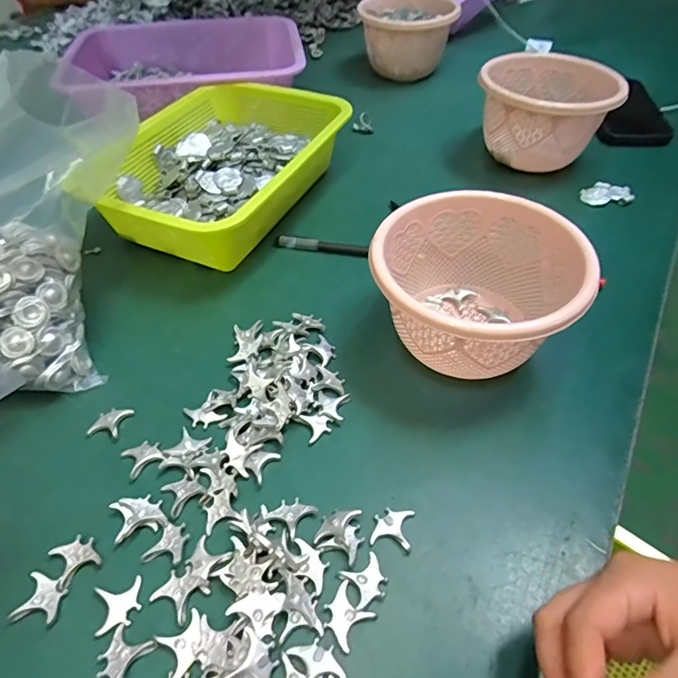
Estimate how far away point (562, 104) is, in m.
0.501
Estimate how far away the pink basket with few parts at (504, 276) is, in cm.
35.2
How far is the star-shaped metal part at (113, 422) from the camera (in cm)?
34.4
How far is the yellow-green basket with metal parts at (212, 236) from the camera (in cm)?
50.7
